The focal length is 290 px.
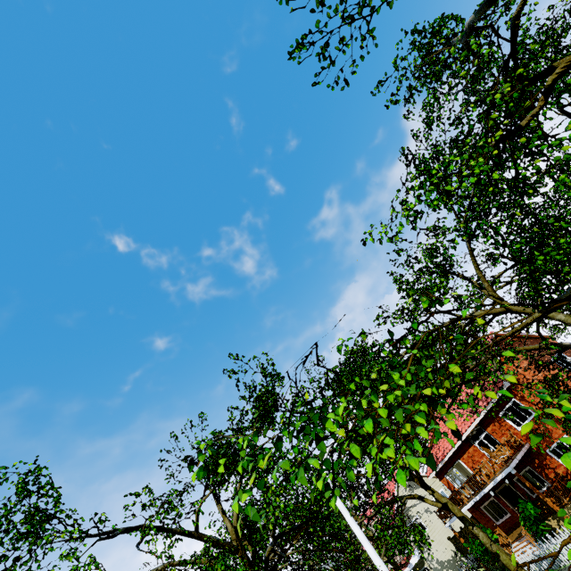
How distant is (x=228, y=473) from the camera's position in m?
13.3

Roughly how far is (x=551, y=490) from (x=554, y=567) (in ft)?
13.0

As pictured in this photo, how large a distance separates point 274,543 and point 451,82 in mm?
16051

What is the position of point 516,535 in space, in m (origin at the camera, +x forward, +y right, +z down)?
(20.55, 16.60, 18.01)

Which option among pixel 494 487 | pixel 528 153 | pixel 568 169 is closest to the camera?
pixel 568 169

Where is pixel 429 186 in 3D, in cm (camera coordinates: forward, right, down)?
(568, 287, -196)

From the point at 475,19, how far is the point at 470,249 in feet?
31.9

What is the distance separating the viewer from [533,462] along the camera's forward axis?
19844mm

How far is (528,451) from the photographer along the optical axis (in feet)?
65.5

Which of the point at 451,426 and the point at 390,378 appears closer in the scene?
the point at 451,426

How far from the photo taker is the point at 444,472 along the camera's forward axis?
26.1 m

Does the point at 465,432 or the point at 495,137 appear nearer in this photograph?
the point at 495,137

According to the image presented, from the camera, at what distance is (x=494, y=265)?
26.0ft

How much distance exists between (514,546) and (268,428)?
93.1 feet

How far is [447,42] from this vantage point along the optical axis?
9914 mm

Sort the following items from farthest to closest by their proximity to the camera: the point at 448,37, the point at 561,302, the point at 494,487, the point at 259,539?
the point at 494,487 > the point at 259,539 > the point at 448,37 > the point at 561,302

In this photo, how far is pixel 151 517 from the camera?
10.2 meters

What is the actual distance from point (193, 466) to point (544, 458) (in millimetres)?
26165

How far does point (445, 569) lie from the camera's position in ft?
90.7

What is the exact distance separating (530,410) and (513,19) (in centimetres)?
2286

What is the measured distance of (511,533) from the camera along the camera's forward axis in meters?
21.8

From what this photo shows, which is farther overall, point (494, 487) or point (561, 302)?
point (494, 487)

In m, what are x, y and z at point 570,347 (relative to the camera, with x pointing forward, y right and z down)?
(11.45, 11.44, 2.49)
